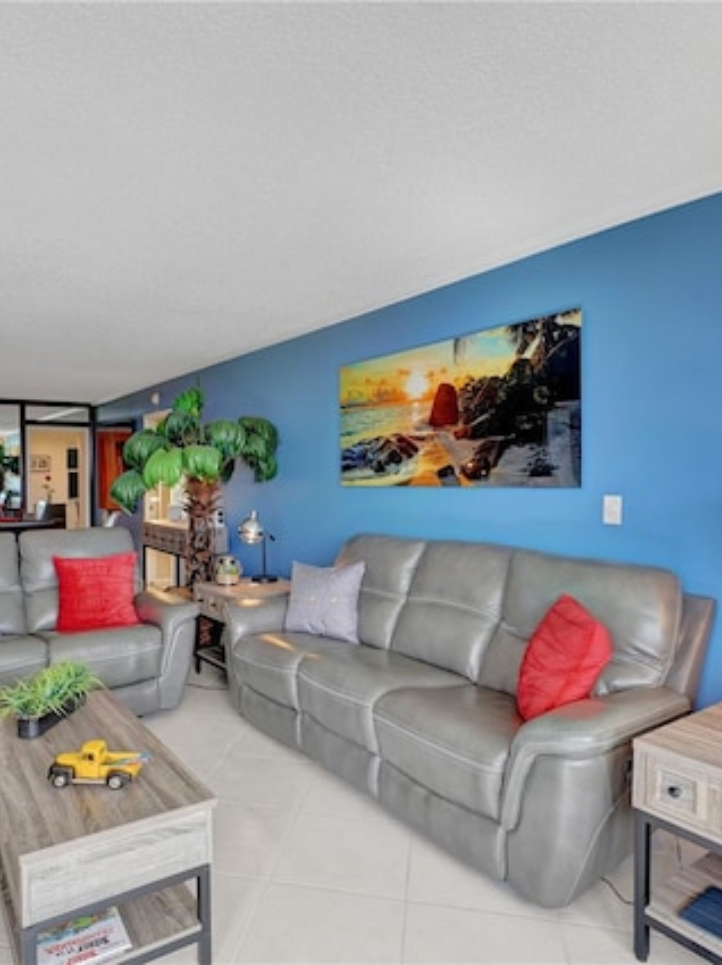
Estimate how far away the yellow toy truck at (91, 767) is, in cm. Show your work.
Endpoints: (51, 762), (144, 766)
True size ≈ 27.1 cm
Size in pixels = √((144 - 51)² + (766 - 762)²) = 93 px
Focal length ≈ 620 px
Distance = focal length × true size / size in pixels = 620 × 27.1 / 93 = 180.7 cm
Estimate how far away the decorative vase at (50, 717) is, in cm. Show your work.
Endpoints: (16, 728), (81, 705)
True size ≈ 23.9 cm
Size in pixels = √((81 - 16)² + (728 - 705)²) = 69 px
Distance = focal length × true size / size in pixels = 620 × 23.9 / 69 = 214.8 cm
